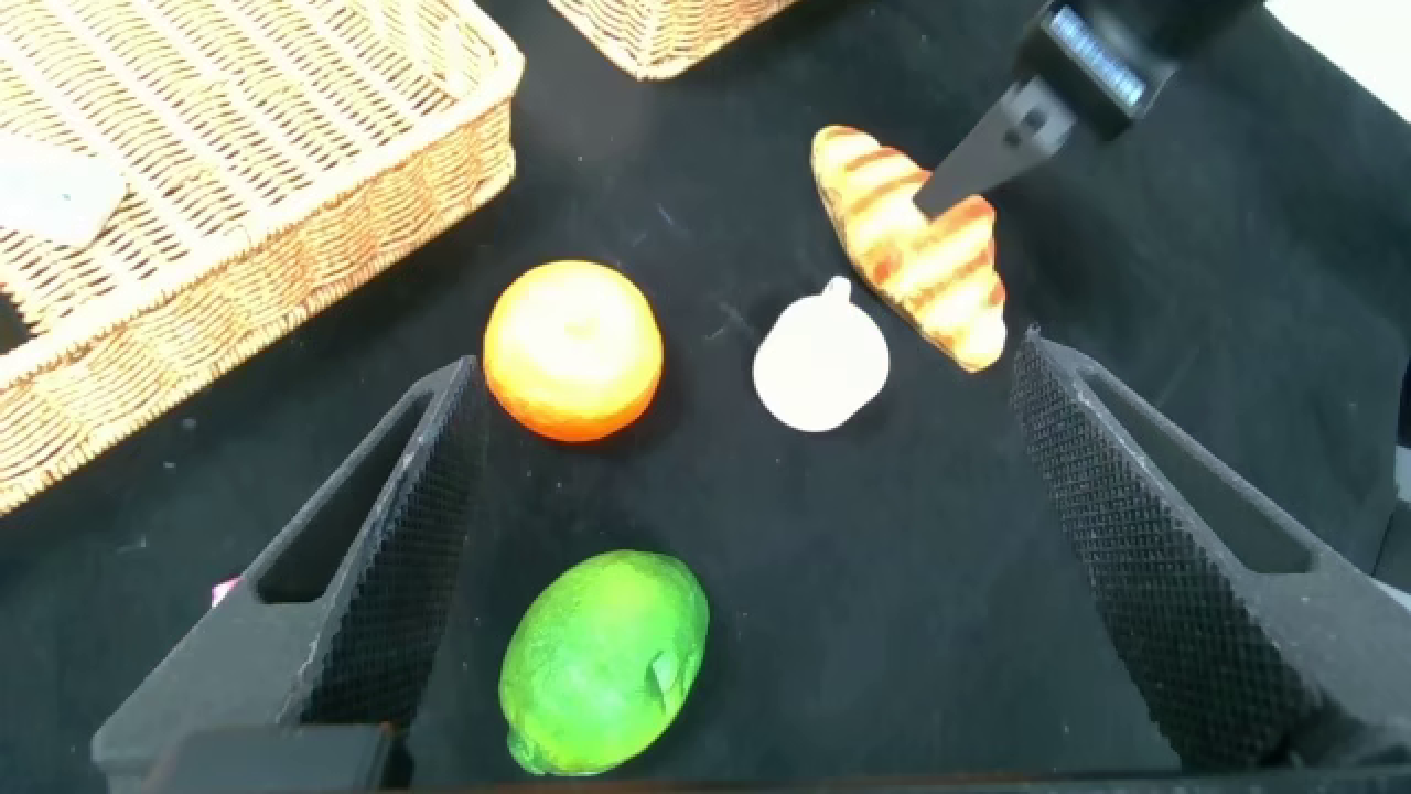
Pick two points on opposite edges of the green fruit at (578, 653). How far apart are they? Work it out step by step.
Physical size: about 6.1 cm
Edges: (519, 624), (681, 705)
Apparent size = sqrt((681 - 519)^2 + (705 - 624)^2) = 181 px
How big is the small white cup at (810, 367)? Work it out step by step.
Physical size: about 6.2 cm
Edges: (760, 399), (876, 326)
Apparent size = sqrt((876 - 760)^2 + (399 - 326)^2) = 137 px
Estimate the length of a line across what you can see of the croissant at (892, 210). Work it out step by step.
Physical size: about 13.8 cm
Edges: (816, 139), (1002, 312)
Apparent size = sqrt((1002 - 816)^2 + (312 - 139)^2) = 254 px
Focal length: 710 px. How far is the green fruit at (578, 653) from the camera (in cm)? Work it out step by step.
Depth = focal length * physical size / apparent size = 710 * 6.1 / 181 = 23.9 cm
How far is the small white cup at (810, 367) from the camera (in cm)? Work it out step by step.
Depth = focal length * physical size / apparent size = 710 * 6.2 / 137 = 32.1 cm
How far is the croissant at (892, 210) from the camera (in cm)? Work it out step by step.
Depth = focal length * physical size / apparent size = 710 * 13.8 / 254 = 38.6 cm
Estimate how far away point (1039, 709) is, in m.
0.310
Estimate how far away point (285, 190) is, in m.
0.321
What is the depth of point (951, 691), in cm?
30.4
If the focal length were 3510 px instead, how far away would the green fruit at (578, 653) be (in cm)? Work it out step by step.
Depth = focal length * physical size / apparent size = 3510 * 6.1 / 181 = 118.3 cm
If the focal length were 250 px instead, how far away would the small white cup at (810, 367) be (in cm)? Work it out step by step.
Depth = focal length * physical size / apparent size = 250 * 6.2 / 137 = 11.3 cm
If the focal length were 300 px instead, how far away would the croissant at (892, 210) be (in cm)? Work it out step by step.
Depth = focal length * physical size / apparent size = 300 * 13.8 / 254 = 16.3 cm
